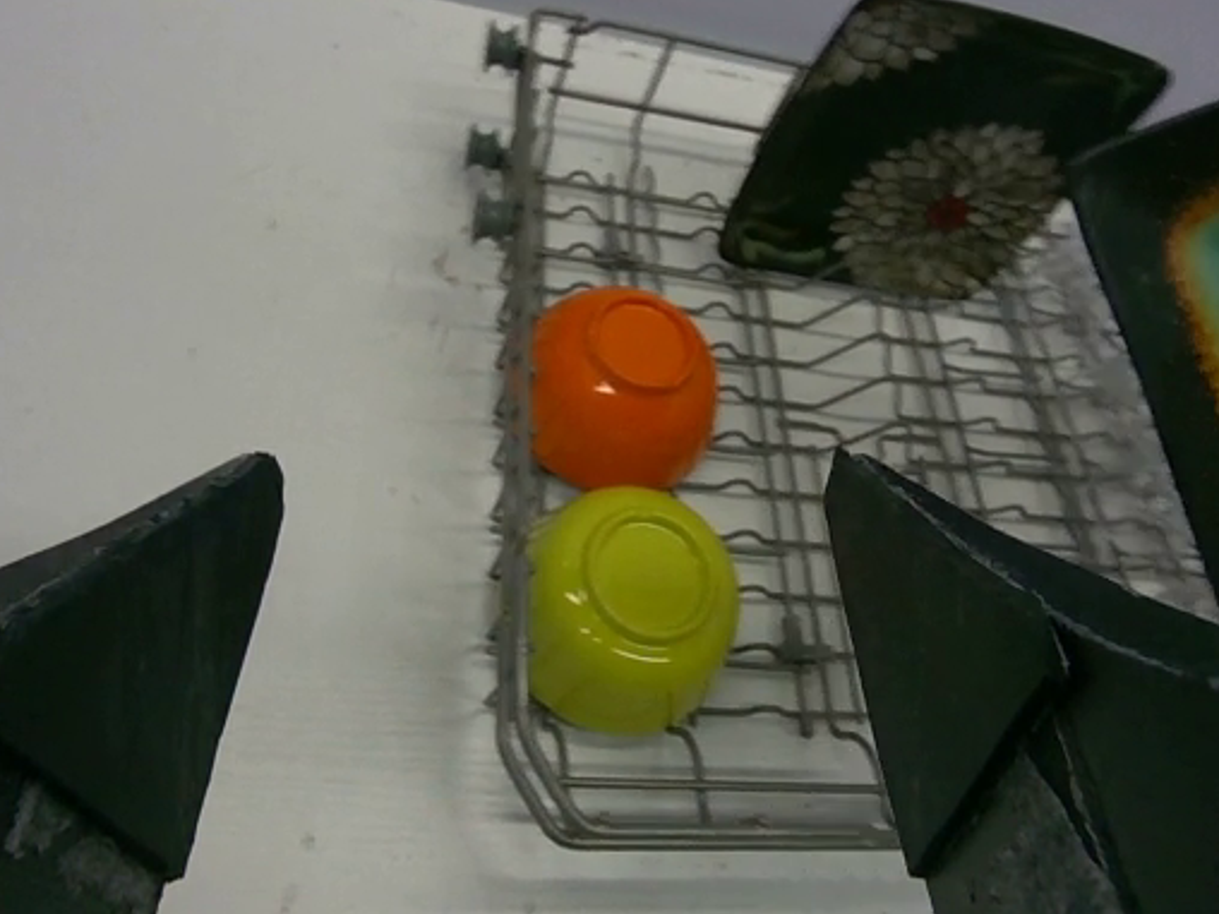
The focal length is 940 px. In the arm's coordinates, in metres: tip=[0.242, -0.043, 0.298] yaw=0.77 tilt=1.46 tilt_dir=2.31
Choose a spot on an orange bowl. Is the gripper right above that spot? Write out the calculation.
Orange bowl: at (625, 382)
Spot straight below the gripper: (396, 828)
Offset right in the picture ≈ 0.081 m
Offset up in the picture ≈ 0.186 m
Picture right, in the arm's axes = (cos(yaw), sin(yaw)) = (cos(0.77), sin(0.77)) = (0.718, 0.696)
Picture up, in the arm's axes = (-sin(yaw), cos(yaw)) = (-0.696, 0.718)
Move = offset right × picture right + offset up × picture up = 0.081 × (0.718, 0.696) + 0.186 × (-0.696, 0.718) = (-0.071, 0.190) m
Goal = tip + move = (0.242, -0.043) + (-0.071, 0.190) = (0.171, 0.147) m
Length of the move = √((-0.071)² + 0.190²) = 0.203 m
Lined up (within 0.02 m)? 0.203 ≥ 0.02, so no
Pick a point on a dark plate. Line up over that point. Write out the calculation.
Dark plate: at (1213, 214)
Spot straight below the gripper: (396, 828)
Offset right in the picture ≈ 0.167 m
Offset up in the picture ≈ 0.099 m
Picture right, in the arm's axes = (cos(yaw), sin(yaw)) = (cos(0.77), sin(0.77)) = (0.718, 0.696)
Picture up, in the arm's axes = (-sin(yaw), cos(yaw)) = (-0.696, 0.718)
Move = offset right × picture right + offset up × picture up = 0.167 × (0.718, 0.696) + 0.099 × (-0.696, 0.718) = (0.051, 0.187) m
Goal = tip + move = (0.242, -0.043) + (0.051, 0.187) = (0.293, 0.144) m
Length of the move = √(0.051² + 0.187²) = 0.194 m
Lined up before moving (within 0.02 m)? 0.194 ≥ 0.02, so no
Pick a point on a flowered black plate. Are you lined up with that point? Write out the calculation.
Flowered black plate: at (913, 152)
Spot straight below the gripper: (396, 828)
Offset right in the picture ≈ 0.239 m
Offset up in the picture ≈ 0.335 m
Picture right, in the arm's axes = (cos(yaw), sin(yaw)) = (cos(0.77), sin(0.77)) = (0.718, 0.696)
Picture up, in the arm's axes = (-sin(yaw), cos(yaw)) = (-0.696, 0.718)
Move = offset right × picture right + offset up × picture up = 0.239 × (0.718, 0.696) + 0.335 × (-0.696, 0.718) = (-0.062, 0.407) m
Goal = tip + move = (0.242, -0.043) + (-0.062, 0.407) = (0.180, 0.364) m
Length of the move = √((-0.062)² + 0.407²) = 0.412 m
Lined up (within 0.02 m)? 0.412 ≥ 0.02, so no
